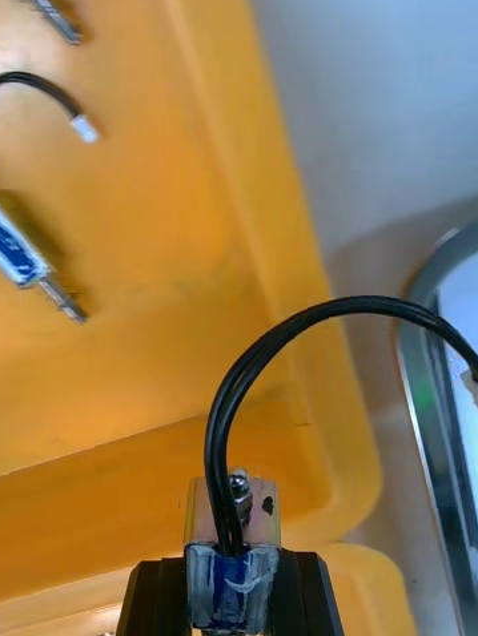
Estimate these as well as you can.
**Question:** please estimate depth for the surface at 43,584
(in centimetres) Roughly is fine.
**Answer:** I'd say 18 centimetres.

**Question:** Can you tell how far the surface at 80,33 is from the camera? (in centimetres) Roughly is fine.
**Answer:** Maybe 16 centimetres.

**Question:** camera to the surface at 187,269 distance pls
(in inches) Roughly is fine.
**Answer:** Roughly 8 inches.

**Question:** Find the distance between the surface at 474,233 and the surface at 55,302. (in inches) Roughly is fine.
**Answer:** Just about 6 inches.

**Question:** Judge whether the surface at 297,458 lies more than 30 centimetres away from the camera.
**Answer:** Nope.

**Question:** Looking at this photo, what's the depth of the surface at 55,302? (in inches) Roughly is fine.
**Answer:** The surface at 55,302 sits about 7 inches away.

